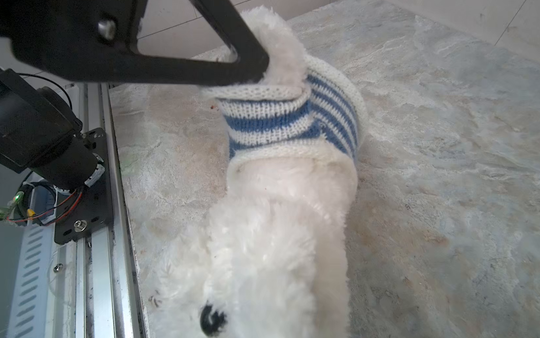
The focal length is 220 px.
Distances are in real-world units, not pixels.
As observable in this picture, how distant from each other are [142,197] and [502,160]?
495mm

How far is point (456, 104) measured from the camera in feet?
1.190

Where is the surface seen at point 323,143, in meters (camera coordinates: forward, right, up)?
(0.121, 0.029, 0.012)

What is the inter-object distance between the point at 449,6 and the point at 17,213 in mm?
872

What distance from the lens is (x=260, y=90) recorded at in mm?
109

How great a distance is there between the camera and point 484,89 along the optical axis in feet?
1.238

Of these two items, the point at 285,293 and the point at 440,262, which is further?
the point at 440,262

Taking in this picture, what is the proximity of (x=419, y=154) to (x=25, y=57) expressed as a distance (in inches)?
14.90

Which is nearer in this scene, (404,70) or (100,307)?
(100,307)

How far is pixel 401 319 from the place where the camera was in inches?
8.26

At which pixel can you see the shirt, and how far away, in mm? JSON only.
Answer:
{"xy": [289, 120], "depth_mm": 115}

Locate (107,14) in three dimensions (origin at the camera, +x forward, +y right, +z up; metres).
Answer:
(0.077, -0.056, 0.050)

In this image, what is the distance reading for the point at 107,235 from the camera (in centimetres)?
28.8

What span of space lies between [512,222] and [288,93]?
0.312 meters

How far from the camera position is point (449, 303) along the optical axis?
0.702 feet

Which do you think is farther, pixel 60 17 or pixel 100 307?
pixel 100 307

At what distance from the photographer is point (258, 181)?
11.6 centimetres

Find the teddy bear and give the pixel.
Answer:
(279, 236)

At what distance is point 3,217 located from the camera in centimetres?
27.7
